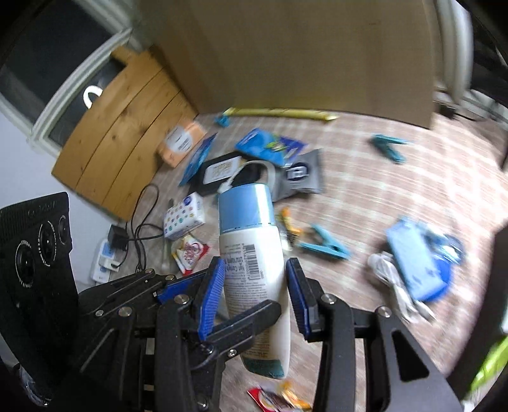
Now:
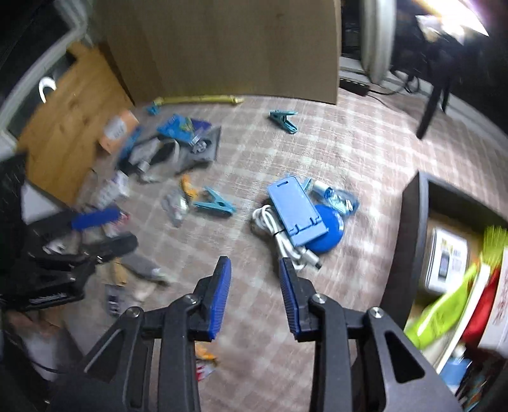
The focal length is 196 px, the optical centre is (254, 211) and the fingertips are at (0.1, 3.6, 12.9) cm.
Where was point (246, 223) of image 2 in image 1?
[359, 270]
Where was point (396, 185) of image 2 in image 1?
[490, 229]
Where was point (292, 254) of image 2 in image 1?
[407, 307]
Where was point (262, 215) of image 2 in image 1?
[380, 263]
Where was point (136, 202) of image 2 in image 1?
[214, 230]
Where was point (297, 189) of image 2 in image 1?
[414, 235]
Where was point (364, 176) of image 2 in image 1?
[467, 218]
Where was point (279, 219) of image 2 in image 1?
[396, 268]
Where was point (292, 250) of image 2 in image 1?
[407, 302]
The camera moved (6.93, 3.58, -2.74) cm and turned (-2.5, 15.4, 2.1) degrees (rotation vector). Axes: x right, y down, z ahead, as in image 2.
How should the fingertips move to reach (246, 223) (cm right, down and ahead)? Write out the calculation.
Same point in image 1: (359, 270)
Lens distortion: too large to triangulate
Depth ~ 22.6 cm
Right of the camera = (x - centre x) * depth / focal length = (246 - 254) * 22.6 / 196 = -0.9 cm
Down from the camera = (y - centre y) * depth / focal length = (223 - 211) * 22.6 / 196 = 1.4 cm
Offset = (right, down, depth) - fingertips = (-0.9, 1.4, 22.6) - (0.1, 3.6, 12.9) = (-1.0, -2.2, 9.7) cm
Between the fingers? no
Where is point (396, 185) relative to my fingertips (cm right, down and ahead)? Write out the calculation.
Same point in image 1: (490, 229)
Lens distortion: too large to triangulate
Depth ~ 19.5 cm
Right of the camera ~ 17.5 cm
Down from the camera ~ -3.2 cm
Offset = (right, down, depth) - fingertips = (17.5, -3.2, 19.5) - (0.1, 3.6, 12.9) = (17.4, -6.8, 6.6) cm
Between the fingers? no
